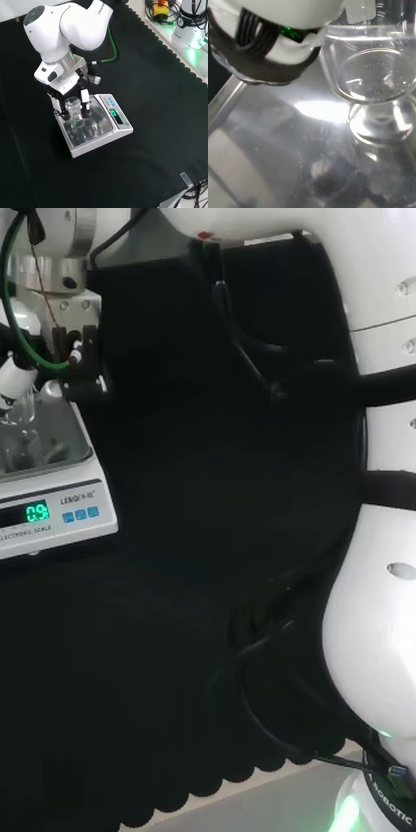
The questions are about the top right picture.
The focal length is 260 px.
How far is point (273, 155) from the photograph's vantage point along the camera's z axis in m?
0.238

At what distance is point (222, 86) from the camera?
332 mm

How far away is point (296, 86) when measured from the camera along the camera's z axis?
292mm

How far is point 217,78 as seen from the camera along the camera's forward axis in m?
0.347

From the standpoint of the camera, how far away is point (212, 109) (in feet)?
0.996
